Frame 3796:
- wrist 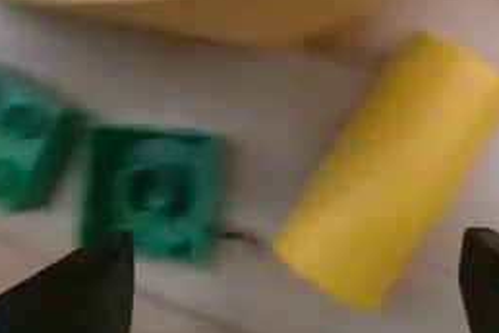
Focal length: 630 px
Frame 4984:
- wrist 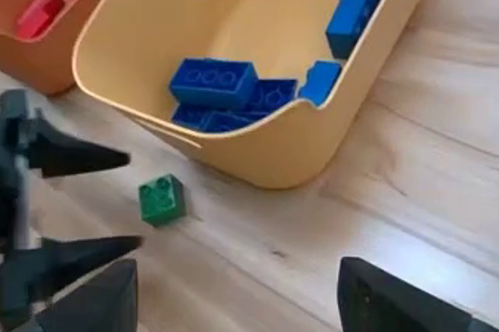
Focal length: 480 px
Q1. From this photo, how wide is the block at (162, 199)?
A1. It measures about 1.5 in.

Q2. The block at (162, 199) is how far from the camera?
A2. Somewhere near 15.4 in.

